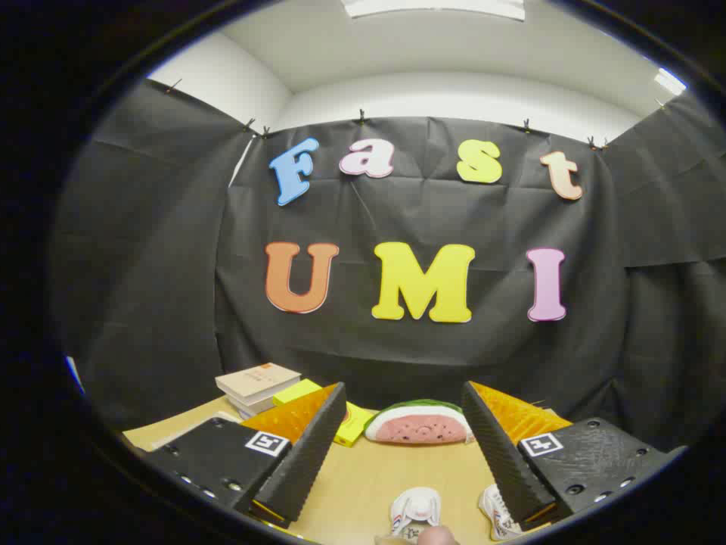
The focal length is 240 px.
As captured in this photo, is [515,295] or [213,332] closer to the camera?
[515,295]

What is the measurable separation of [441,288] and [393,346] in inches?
11.26

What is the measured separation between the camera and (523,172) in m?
0.771

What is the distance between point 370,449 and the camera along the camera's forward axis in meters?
0.480

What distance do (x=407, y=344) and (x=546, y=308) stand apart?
53.5 centimetres

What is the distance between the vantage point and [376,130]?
962 millimetres

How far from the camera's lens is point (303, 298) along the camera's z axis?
923 millimetres

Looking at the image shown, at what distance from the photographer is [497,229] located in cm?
77.8

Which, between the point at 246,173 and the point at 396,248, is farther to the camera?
the point at 246,173

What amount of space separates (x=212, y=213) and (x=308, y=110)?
870mm

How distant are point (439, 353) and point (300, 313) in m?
0.540

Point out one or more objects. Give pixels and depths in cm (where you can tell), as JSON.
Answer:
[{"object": "watermelon-slice toy", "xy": [417, 424], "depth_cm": 48.7}, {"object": "light wooden table", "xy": [369, 477]}]

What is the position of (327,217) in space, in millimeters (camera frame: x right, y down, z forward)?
(-150, -249, 953)

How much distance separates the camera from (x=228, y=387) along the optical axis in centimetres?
58.5

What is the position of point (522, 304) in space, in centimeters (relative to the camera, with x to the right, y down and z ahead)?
(55.2, 13.1, 71.8)

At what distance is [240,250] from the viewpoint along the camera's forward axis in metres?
0.999

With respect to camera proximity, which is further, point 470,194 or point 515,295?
point 470,194

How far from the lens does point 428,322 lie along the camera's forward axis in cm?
80.1
